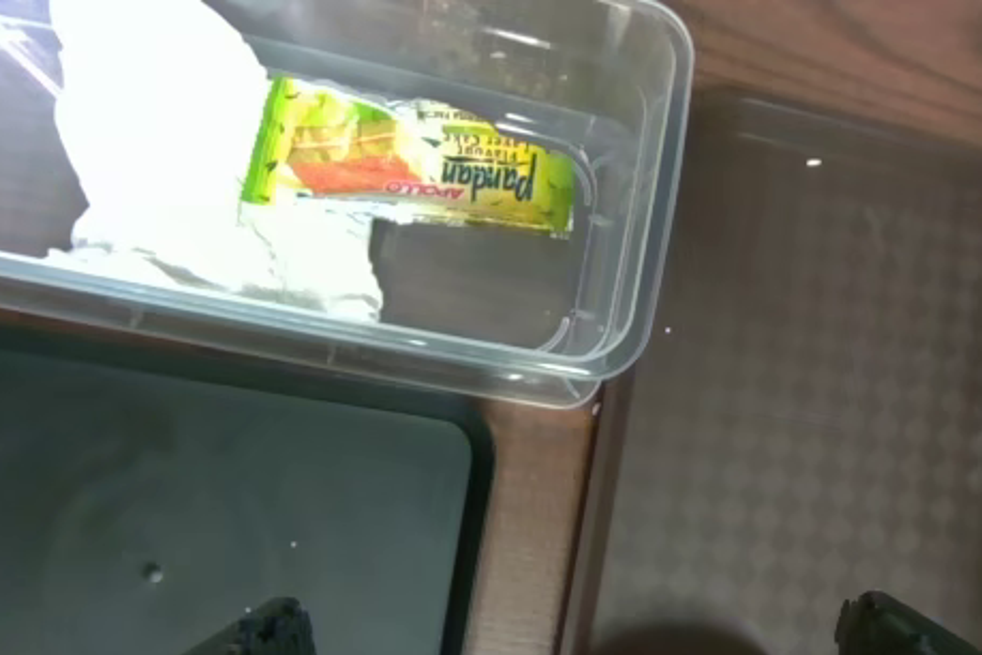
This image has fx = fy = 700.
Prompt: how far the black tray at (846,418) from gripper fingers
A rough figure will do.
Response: I estimate 0.28 m.

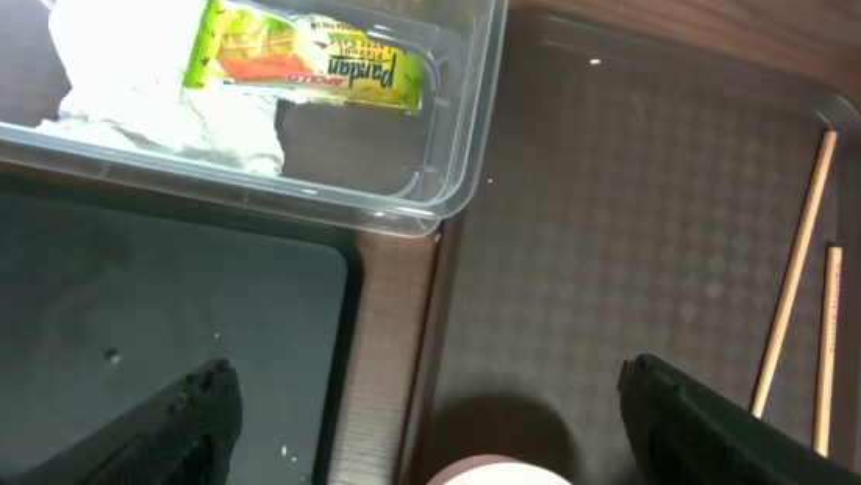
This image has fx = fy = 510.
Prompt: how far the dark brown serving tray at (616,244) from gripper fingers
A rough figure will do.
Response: I estimate 0.28 m.

